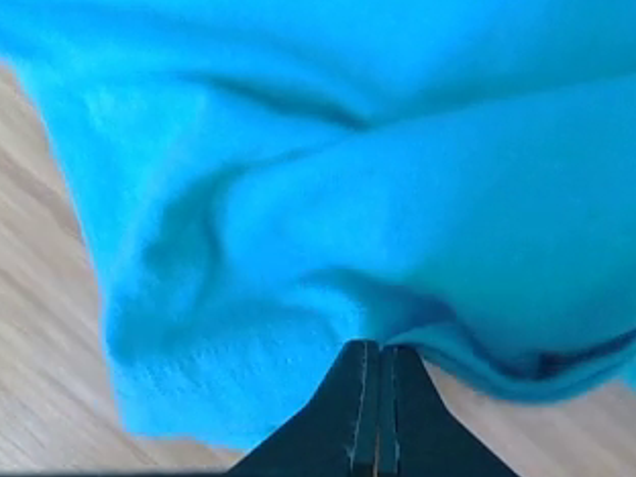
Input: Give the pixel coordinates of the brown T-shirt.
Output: I can't spot any brown T-shirt.
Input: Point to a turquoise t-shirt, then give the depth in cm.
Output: column 555, row 45, 14 centimetres
